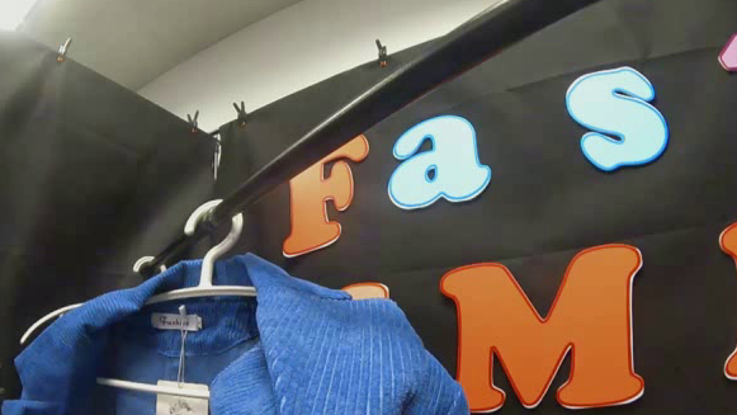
Estimate how far from the lens the dark rail at (476, 43) is. I need it in centimetres. Number only.
=> 14.7
Point (629, 221) or point (367, 241), which one's closer?
=> point (629, 221)
What's the as-the-crow-flies distance from the dark rail at (476, 43) to point (367, 241), in centimetres? Number only.
=> 77.0
Is point (50, 160) nearer the camera than point (547, 279) is?
=> No.
what is distance between point (629, 221) and point (34, 188)
I need it in centimetres. Number only.
=> 131.3
